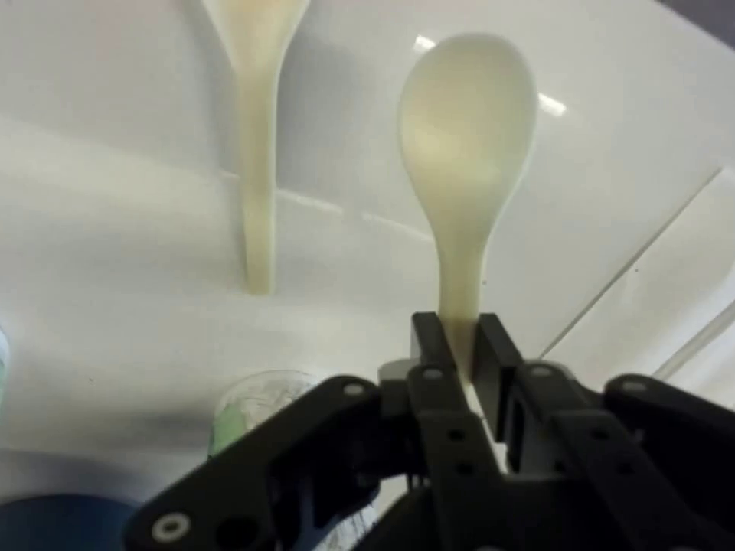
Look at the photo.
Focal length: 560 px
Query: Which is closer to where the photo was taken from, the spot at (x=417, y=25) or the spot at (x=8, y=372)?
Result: The spot at (x=417, y=25)
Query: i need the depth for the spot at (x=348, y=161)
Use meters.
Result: Approximately 0.202 meters
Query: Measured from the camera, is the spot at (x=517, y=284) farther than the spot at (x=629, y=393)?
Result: Yes
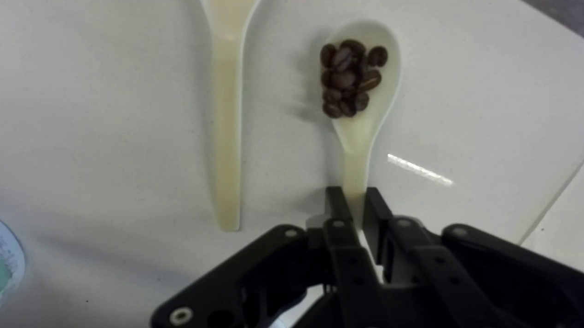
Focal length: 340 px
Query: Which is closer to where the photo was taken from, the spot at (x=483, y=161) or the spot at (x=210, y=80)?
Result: The spot at (x=210, y=80)
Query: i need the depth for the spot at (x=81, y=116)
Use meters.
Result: Approximately 0.149 meters
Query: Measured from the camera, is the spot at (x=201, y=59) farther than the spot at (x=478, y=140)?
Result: No
